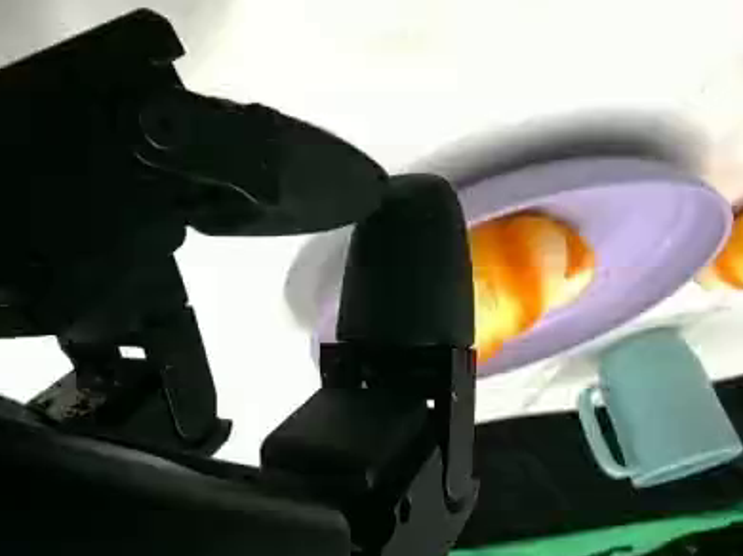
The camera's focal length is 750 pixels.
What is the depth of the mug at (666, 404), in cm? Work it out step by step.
Physical size ≈ 9.4 cm
Opposite edges: (590, 443), (711, 382)
Size in pixels = sqrt((711 - 590)^2 + (443 - 382)^2) = 136 px
Depth = focal length * physical size / size in pixels = 750 * 9.4 / 136 = 51.8 cm
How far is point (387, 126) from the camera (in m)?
0.244
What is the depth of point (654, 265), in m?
0.375
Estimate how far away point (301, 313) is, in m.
0.356
